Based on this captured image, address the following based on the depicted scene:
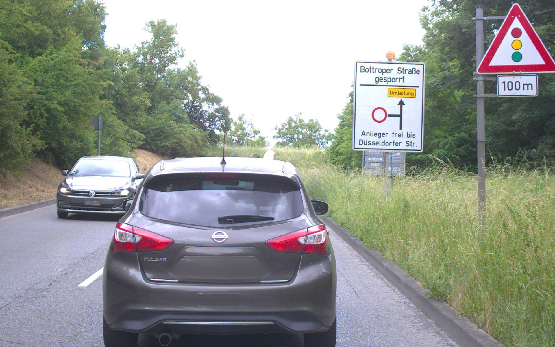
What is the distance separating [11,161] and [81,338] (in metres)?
23.0

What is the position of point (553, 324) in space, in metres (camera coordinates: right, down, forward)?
(1.89, 1.05, 6.75)

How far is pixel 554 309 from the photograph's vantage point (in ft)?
22.6

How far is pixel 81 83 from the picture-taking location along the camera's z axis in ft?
113

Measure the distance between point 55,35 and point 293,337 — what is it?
31158mm

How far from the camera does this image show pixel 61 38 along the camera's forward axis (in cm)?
3614

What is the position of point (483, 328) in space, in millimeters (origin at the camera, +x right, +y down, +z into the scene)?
(1709, 1291, 8135)

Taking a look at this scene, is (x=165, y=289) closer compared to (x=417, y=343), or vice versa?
(x=165, y=289)

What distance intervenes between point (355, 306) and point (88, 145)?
32.4 metres

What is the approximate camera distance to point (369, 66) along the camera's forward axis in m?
22.2

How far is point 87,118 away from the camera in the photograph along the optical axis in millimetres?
38232

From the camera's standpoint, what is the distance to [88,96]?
3466cm

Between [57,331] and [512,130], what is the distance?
957 inches

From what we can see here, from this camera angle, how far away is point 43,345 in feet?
26.2

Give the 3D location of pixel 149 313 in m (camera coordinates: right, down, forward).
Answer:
(-0.87, 0.98, 6.85)

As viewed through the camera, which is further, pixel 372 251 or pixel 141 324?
pixel 372 251

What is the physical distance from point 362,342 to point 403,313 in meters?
1.82

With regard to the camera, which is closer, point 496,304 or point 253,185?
point 253,185

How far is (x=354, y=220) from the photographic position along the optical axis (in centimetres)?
1979

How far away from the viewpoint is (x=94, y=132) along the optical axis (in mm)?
38226

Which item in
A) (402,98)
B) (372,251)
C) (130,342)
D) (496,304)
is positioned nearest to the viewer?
(130,342)

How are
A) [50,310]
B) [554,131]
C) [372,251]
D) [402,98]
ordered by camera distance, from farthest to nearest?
1. [554,131]
2. [402,98]
3. [372,251]
4. [50,310]

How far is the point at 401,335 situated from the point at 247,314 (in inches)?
90.1
